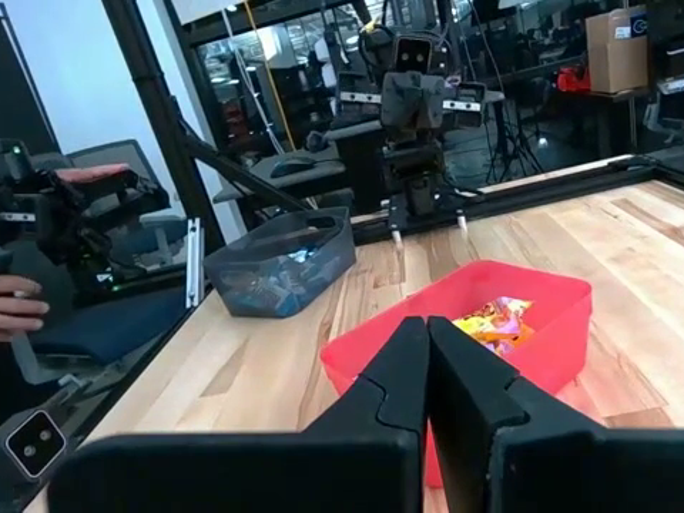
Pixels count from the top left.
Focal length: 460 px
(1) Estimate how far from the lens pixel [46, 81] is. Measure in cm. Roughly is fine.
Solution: 257 cm
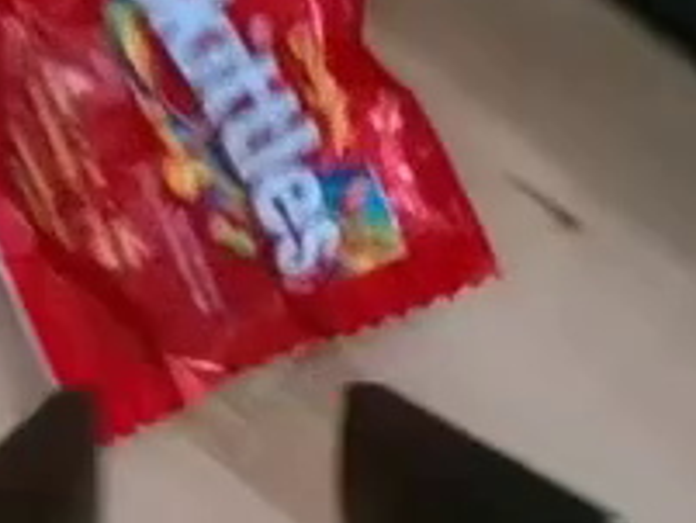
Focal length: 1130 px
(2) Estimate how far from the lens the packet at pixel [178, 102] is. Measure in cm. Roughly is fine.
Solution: 17 cm
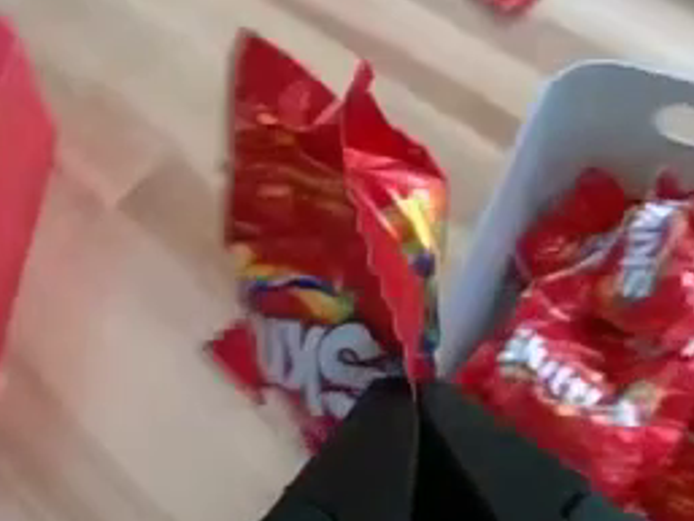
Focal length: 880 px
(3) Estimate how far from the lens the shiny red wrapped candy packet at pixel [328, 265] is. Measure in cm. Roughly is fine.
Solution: 12 cm
